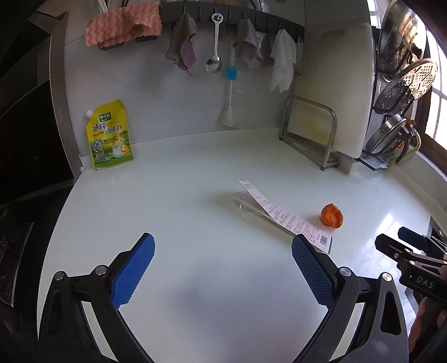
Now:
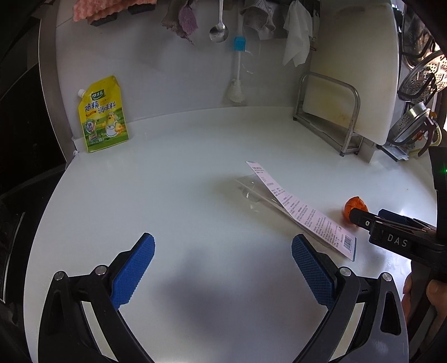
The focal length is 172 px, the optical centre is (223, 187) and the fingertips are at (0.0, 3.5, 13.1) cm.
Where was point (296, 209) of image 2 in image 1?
[279, 215]
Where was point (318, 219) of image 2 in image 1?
[298, 223]
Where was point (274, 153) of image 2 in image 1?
[262, 171]
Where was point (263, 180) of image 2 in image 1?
[252, 194]
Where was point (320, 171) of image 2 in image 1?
[302, 184]
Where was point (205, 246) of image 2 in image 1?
[204, 251]
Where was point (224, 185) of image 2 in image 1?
[220, 199]
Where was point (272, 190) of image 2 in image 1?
[259, 202]
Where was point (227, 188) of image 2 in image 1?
[223, 201]
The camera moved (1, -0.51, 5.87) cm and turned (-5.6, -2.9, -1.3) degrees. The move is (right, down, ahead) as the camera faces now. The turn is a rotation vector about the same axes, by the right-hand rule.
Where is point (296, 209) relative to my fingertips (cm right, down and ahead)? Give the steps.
Same point in image 1: (279, 215)
Lens distortion: small
Corrected for the turn = (279, 215) rotated by (5.6, 2.9, 1.3) degrees = (288, 200)
Shift in y = 200 − 209 = -9 px, too small to triangulate
Depth by eye ≈ 20.2 cm
Right of the camera ≈ 9.2 cm
Down from the camera ≈ 2.8 cm
Offset = (right, down, depth) − fingertips = (9.2, 2.8, 20.2) − (0.0, 3.5, 13.1) = (9.2, -0.7, 7.1) cm
Between the fingers? no
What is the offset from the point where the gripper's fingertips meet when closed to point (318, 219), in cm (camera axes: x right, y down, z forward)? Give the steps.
Same point in image 1: (298, 223)
Lens distortion: too large to triangulate
Depth by eye ≈ 19.2 cm
Right of the camera ≈ 12.1 cm
Down from the camera ≈ 4.2 cm
Offset = (right, down, depth) − fingertips = (12.1, 4.2, 19.2) − (0.0, 3.5, 13.1) = (12.1, 0.7, 6.1) cm
Between the fingers? no
